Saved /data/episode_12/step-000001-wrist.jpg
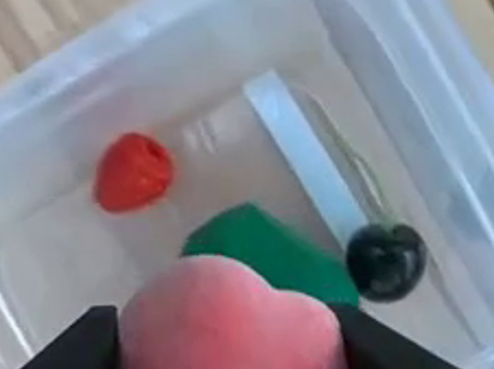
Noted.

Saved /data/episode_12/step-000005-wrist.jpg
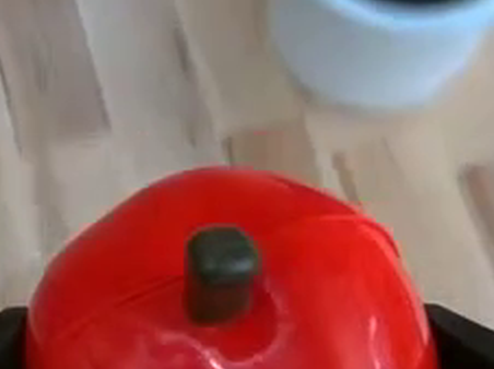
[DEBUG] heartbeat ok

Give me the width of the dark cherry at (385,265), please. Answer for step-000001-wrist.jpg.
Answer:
It's about 2 centimeters across.
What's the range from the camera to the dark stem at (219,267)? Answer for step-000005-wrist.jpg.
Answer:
Its depth is about 7 centimeters.
